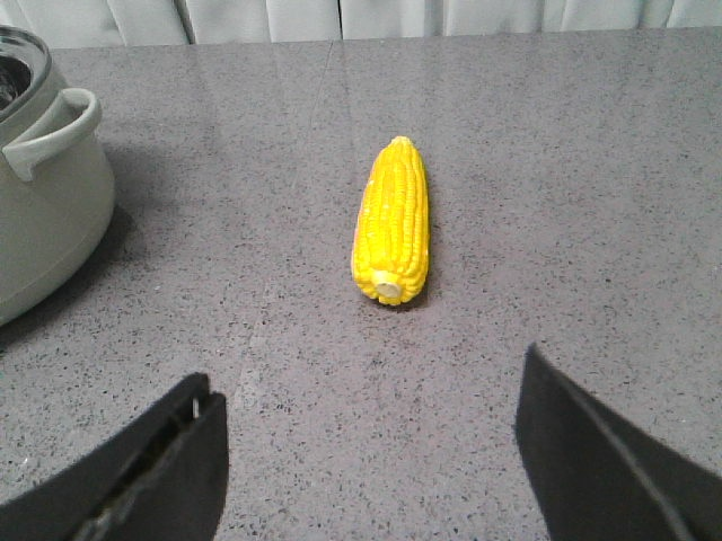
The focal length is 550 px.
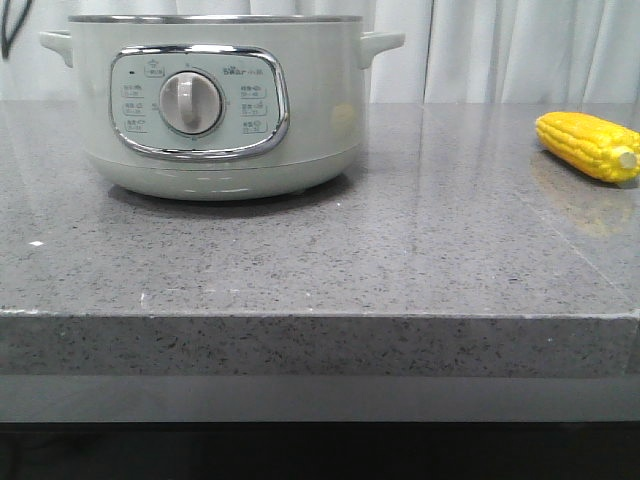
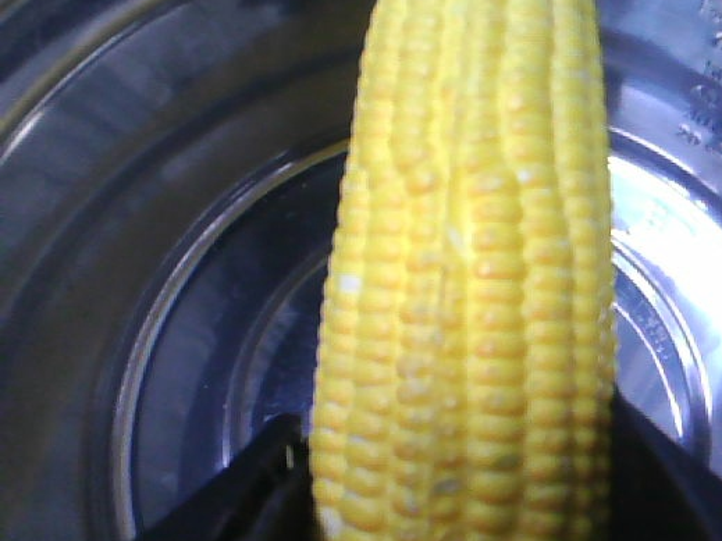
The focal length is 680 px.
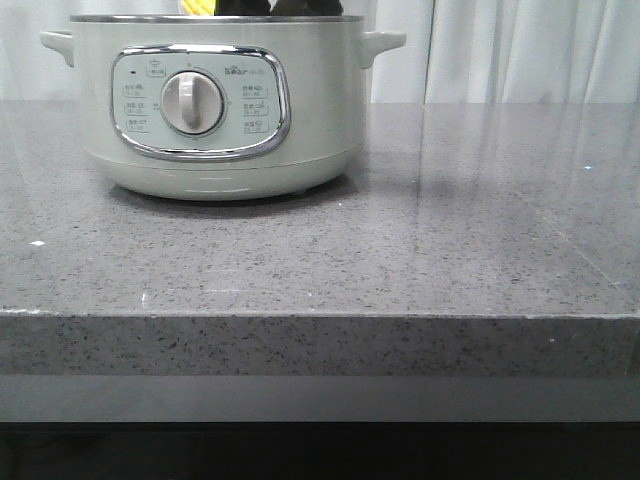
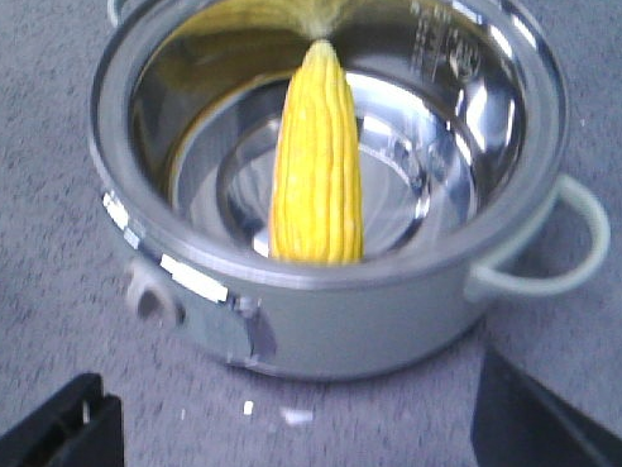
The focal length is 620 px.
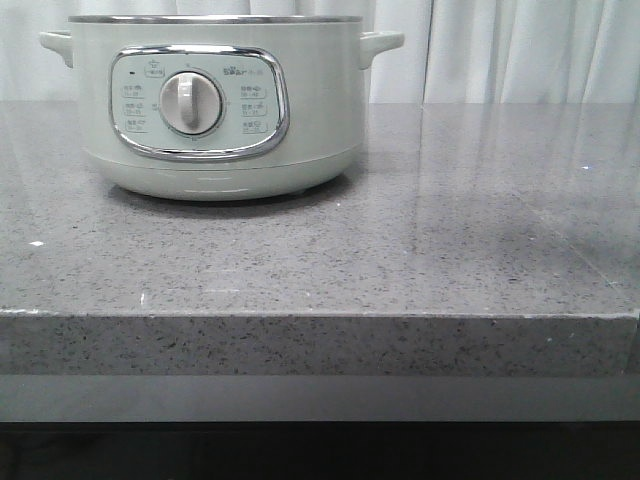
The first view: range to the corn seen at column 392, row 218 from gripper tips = 26 cm
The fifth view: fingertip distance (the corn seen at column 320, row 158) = 24 cm
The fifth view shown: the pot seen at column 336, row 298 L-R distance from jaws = right 2 cm
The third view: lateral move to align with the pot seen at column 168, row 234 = left 8 cm
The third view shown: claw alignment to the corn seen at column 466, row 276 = right 0 cm; up 4 cm
